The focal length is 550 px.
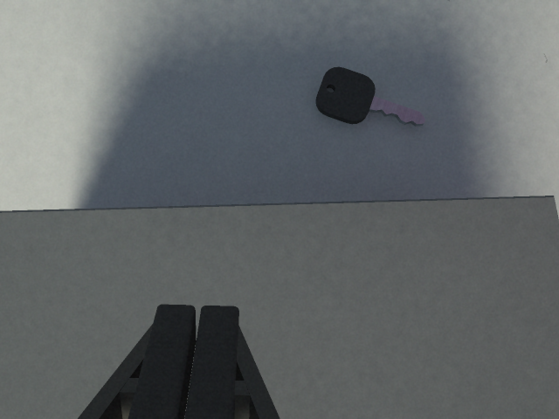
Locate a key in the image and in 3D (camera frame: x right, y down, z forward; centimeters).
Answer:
[358, 99], at (3.6, -5.0, 25.5)

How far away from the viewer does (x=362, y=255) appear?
0.523 feet

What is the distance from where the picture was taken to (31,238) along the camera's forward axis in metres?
0.15

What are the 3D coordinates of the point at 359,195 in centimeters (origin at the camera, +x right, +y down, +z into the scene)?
(3.5, -0.6, 24.5)

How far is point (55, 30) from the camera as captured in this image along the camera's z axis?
25.3 centimetres

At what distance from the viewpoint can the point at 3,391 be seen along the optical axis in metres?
0.14

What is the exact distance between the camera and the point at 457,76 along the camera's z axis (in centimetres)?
26.7

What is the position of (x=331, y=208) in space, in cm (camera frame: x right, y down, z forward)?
(1.5, 0.0, 16.2)

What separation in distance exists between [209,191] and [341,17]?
0.11 metres

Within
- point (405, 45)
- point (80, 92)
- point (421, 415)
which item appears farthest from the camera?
point (405, 45)

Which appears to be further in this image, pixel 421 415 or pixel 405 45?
pixel 405 45

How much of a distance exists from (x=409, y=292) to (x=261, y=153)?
0.11 m

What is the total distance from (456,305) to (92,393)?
0.10 m

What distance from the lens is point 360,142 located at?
25.3 centimetres

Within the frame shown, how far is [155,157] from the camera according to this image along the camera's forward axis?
241 millimetres

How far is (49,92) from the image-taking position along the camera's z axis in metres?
0.24

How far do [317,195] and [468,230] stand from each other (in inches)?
3.48
